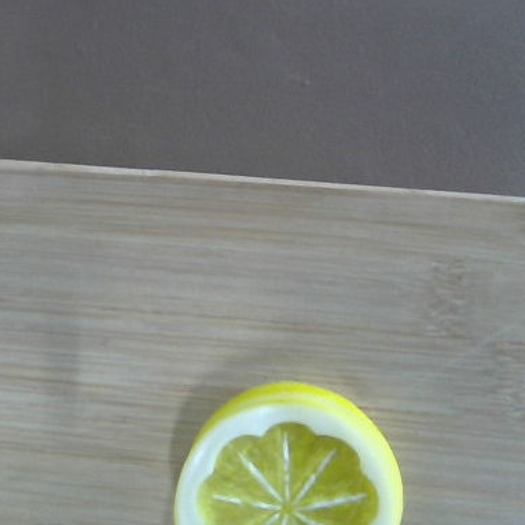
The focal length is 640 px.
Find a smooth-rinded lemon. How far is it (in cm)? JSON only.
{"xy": [290, 454], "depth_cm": 17.2}
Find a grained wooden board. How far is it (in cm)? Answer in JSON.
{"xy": [107, 303], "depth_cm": 19.3}
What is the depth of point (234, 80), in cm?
21.2
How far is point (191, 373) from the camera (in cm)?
19.1
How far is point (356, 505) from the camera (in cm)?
17.0
